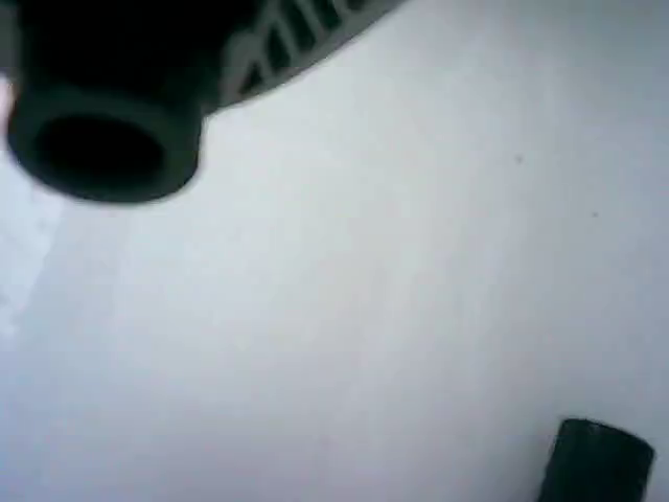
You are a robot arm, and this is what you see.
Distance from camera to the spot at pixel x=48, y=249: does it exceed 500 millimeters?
Nope
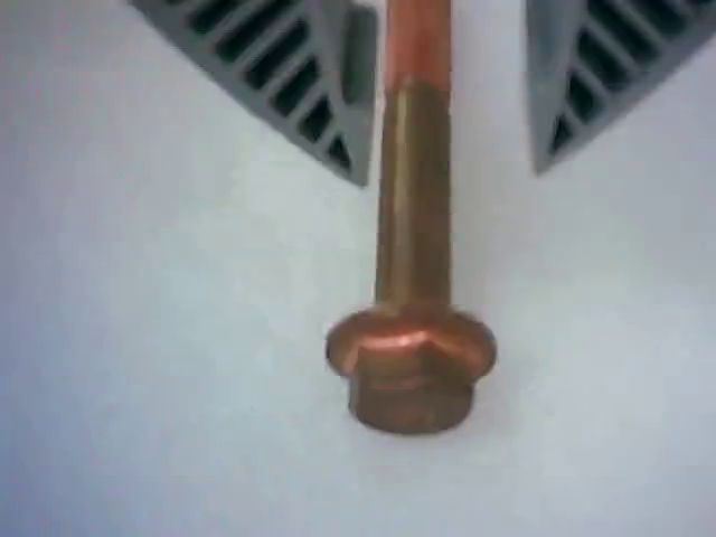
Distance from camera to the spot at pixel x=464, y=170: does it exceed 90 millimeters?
Yep
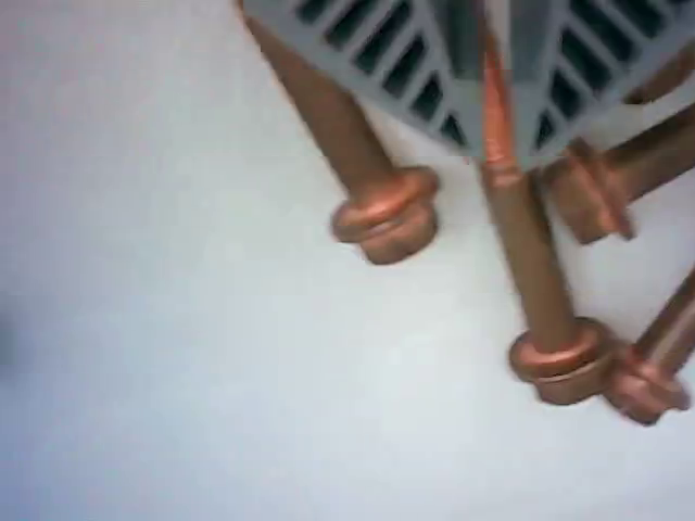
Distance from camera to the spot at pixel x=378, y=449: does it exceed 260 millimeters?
Nope
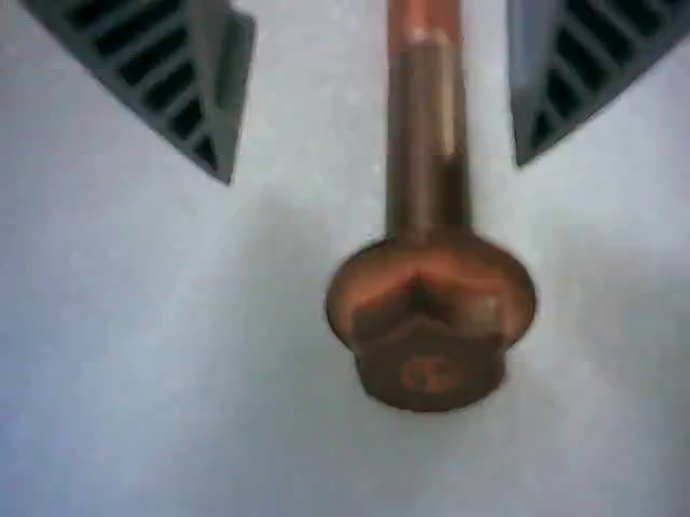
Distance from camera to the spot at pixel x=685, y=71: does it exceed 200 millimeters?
Nope
